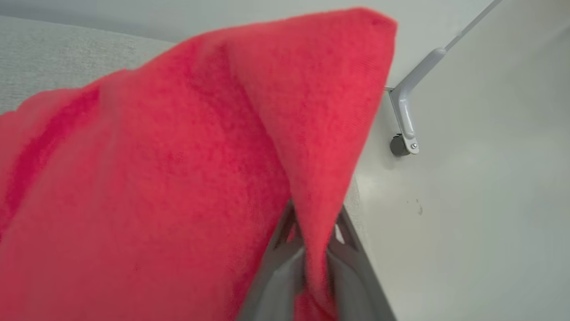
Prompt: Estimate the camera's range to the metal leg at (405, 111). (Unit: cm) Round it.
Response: It's about 86 cm away.

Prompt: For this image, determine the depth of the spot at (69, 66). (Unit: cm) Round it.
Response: It's roughly 25 cm from the lens.

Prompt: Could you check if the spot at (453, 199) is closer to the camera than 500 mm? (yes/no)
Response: no

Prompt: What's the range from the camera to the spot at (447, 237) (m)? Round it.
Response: 0.84 m from the camera.

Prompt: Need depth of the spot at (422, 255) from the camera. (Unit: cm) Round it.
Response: Estimated at 79 cm.

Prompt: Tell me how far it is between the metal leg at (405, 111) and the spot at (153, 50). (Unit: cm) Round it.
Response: I'd say 74 cm.

